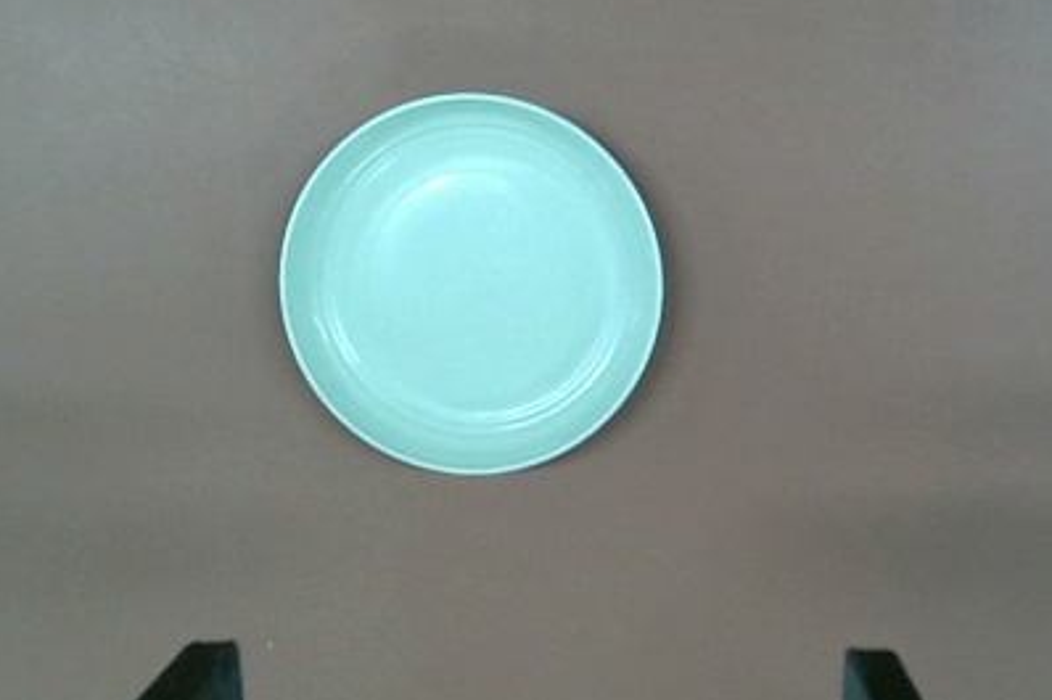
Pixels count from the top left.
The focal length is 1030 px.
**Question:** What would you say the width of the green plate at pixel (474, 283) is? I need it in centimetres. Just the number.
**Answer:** 20.0

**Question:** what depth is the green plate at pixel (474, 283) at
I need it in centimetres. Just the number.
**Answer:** 54.7

